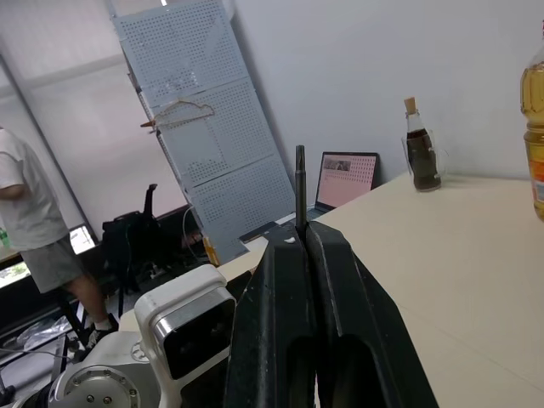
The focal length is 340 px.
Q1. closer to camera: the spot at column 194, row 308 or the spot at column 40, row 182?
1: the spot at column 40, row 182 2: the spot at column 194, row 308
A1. 2

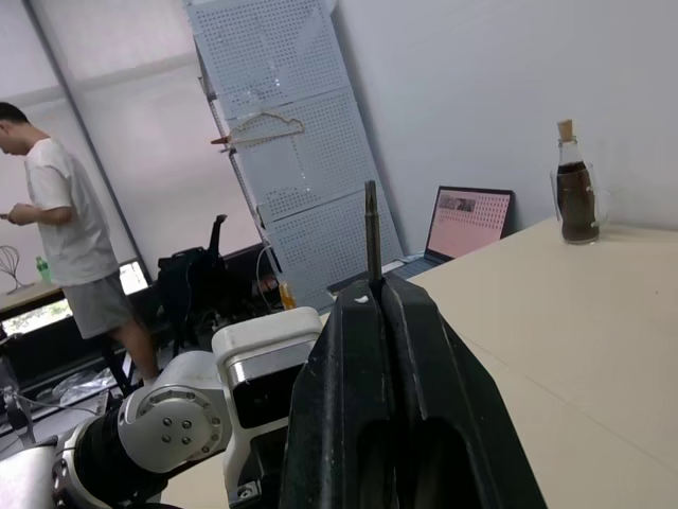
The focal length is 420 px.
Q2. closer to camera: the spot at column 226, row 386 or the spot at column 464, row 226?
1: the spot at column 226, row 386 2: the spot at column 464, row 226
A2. 1

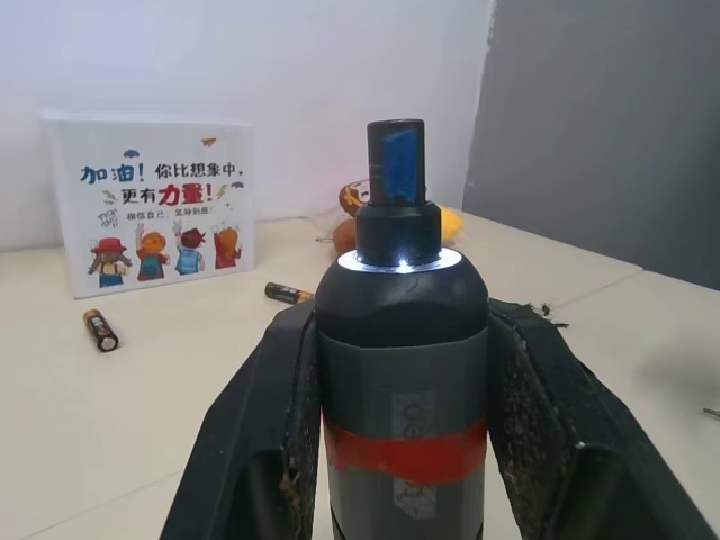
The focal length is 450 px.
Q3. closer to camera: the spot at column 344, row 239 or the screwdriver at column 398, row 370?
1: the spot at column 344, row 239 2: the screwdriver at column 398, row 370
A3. 2

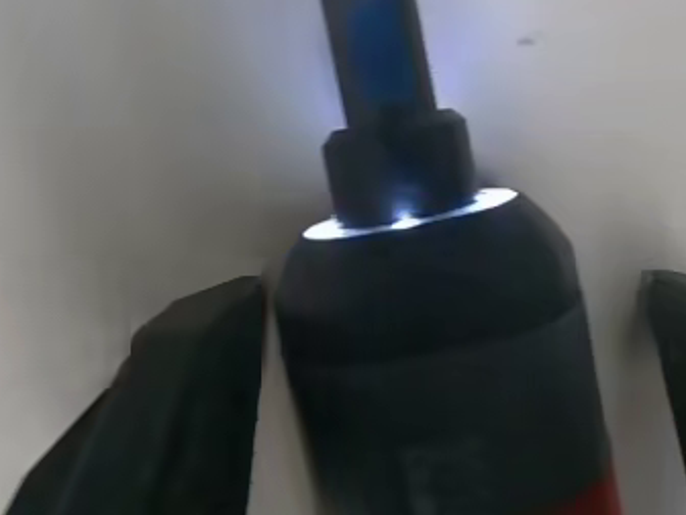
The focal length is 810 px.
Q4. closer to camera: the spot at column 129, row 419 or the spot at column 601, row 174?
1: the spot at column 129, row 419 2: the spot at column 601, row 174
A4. 1

